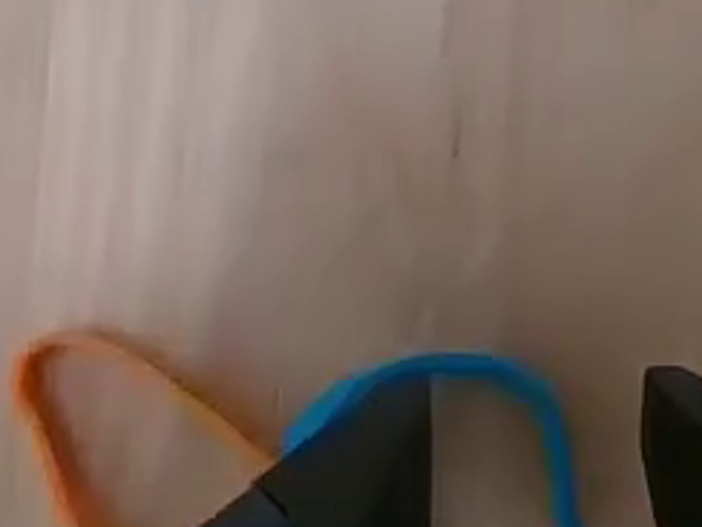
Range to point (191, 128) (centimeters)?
11.3
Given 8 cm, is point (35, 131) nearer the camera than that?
Nope
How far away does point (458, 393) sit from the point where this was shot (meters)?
0.115
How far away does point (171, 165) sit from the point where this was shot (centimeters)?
11.3
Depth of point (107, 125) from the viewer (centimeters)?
11.3
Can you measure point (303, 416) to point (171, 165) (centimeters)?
3.4
